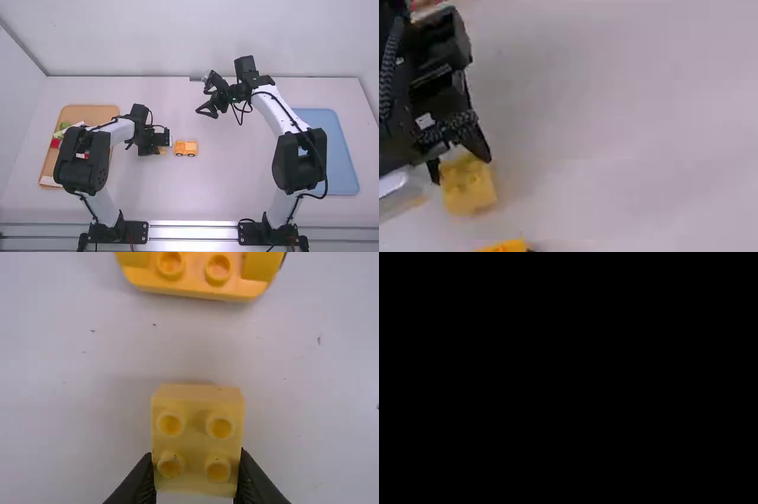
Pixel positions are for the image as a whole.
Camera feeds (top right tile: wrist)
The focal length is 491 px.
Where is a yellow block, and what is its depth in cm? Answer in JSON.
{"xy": [468, 184], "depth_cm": 33.3}
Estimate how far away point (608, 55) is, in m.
0.397
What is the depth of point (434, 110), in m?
0.276
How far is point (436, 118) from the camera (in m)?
0.276
